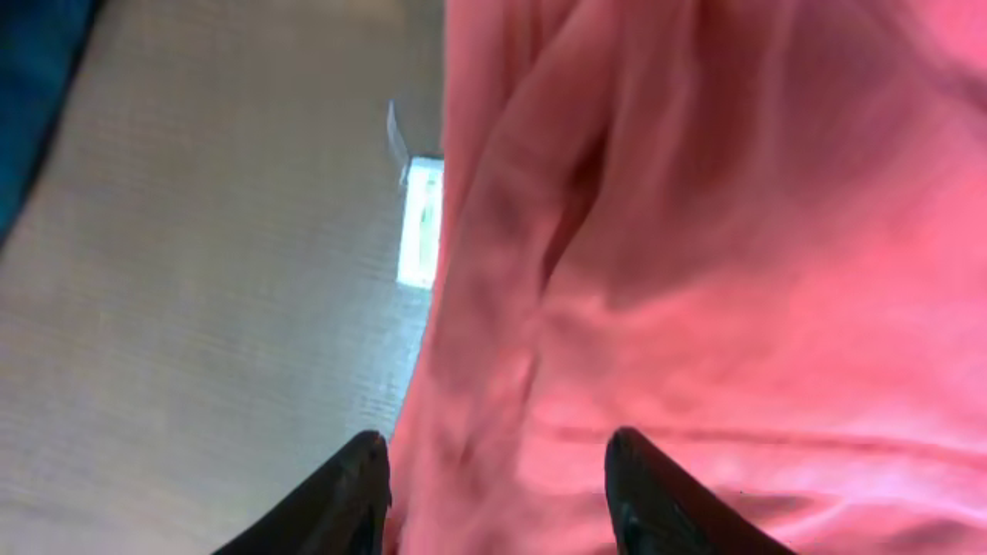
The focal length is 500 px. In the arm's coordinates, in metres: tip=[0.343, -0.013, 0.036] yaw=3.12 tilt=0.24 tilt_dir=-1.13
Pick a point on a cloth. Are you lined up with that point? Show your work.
Cloth: pixel (711, 285)
Spot straight below the gripper: (507, 382)
Offset right in the image ≈ 0.045 m
Offset up in the image ≈ 0.027 m
Image right, in the arm's axes = (cos(yaw), sin(yaw)) = (cos(3.12), sin(3.12)) = (-1.000, 0.022)
Image up, in the arm's axes = (-sin(yaw), cos(yaw)) = (-0.022, -1.000)
Move = offset right × image right + offset up × image up = 0.045 × (-1.000, 0.022) + 0.027 × (-0.022, -1.000) = (-0.046, -0.026) m
Goal = tip + move = (0.343, -0.013) + (-0.046, -0.026) = (0.297, -0.039) m
Length of the move = √((-0.046)² + (-0.026)²) = 0.053 m
Lined up (within 0.02 m)? 0.053 ≥ 0.02, so no
